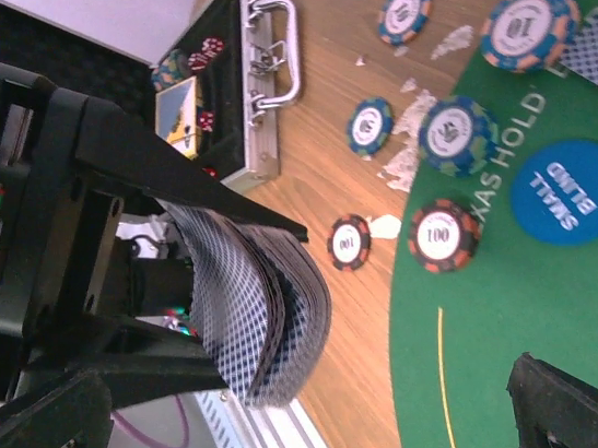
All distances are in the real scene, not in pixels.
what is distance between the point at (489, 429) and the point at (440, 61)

around 20.9 centimeters

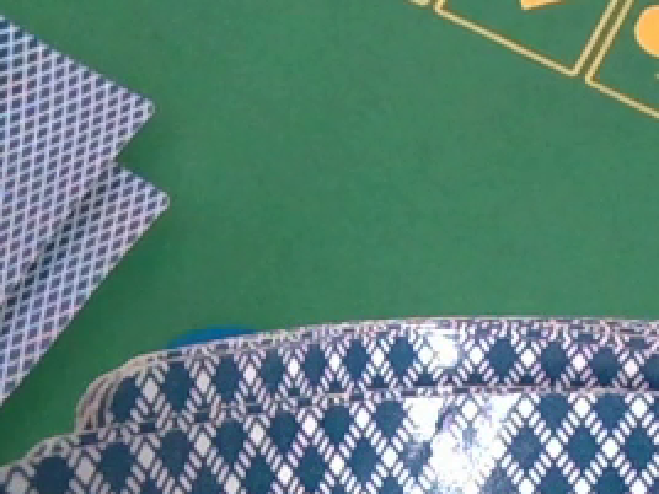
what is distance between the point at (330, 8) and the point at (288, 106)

around 3.1 centimeters

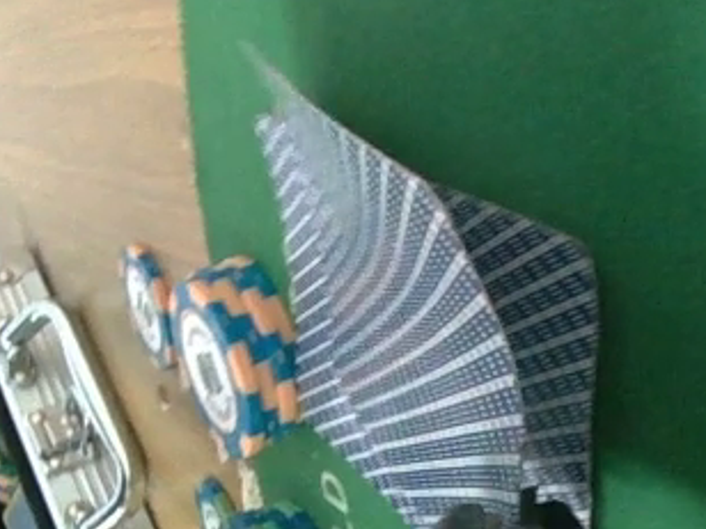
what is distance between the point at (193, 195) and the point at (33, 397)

around 22.4 centimeters

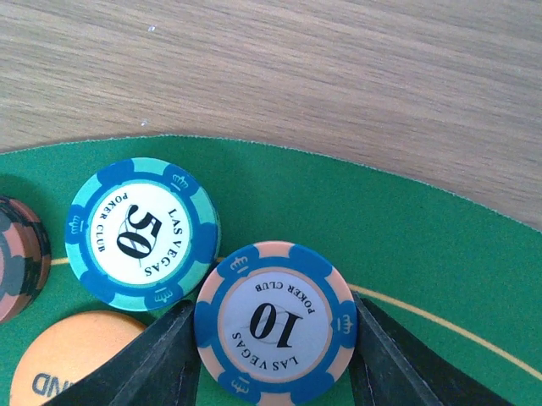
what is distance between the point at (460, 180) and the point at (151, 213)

around 9.0 centimeters

